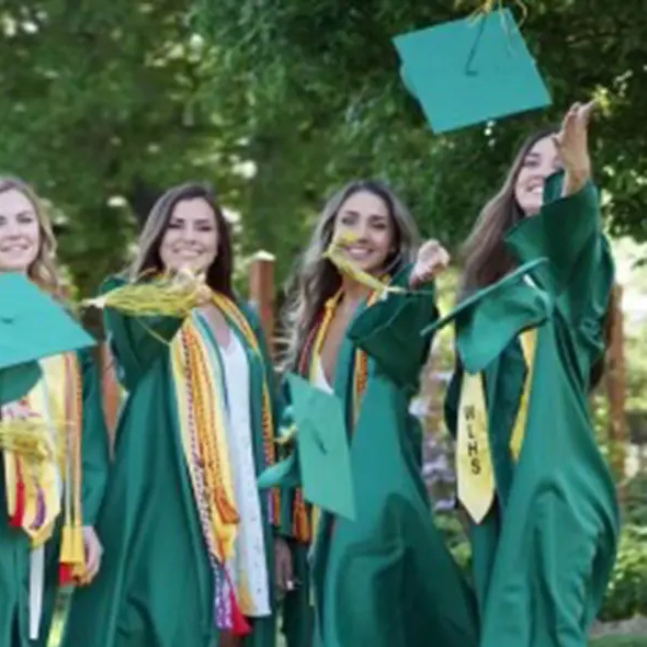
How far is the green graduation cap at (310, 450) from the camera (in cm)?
823.2
